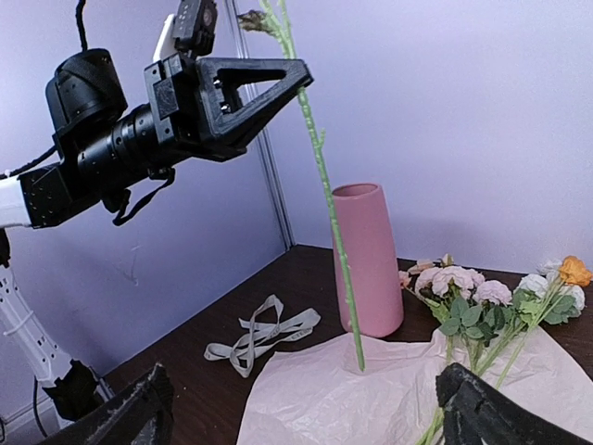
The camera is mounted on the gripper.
Operator: How long would a straight line from the surface at column 252, row 200 to the surface at column 123, row 37 be?
Robot: 598 mm
Operator: How far away from the viewer does the surface at column 100, row 338 sit?
Robot: 607 mm
Operator: From where the camera sits, does the surface at column 132, row 129 lie nearer than the surface at column 165, row 266?
Robot: Yep
